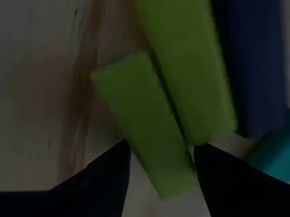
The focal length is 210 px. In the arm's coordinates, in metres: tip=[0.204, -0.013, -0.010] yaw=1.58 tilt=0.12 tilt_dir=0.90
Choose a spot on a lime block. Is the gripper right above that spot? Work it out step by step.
Lime block: at (148, 119)
Spot straight below the gripper: (163, 149)
Offset right in the image ~ -0.010 m
Offset up in the image ~ 0.024 m
Image right, in the arm's axes = (cos(yaw), sin(yaw)) = (cos(1.58), sin(1.58)) = (-0.009, 1.000)
Image up, in the arm's axes = (-sin(yaw), cos(yaw)) = (-1.000, -0.009)
Move = offset right * image right + offset up * image up = -0.010 * (-0.009, 1.000) + 0.024 * (-1.000, -0.009) = (-0.024, -0.010) m
New position = tip + move = (0.204, -0.013) + (-0.024, -0.010) = (0.180, -0.023) m
Length of the move = sqrt((-0.024)**2 + (-0.010)**2) = 0.026 m
Lined up (within 0.02 m)? 0.026 >= 0.02, so no
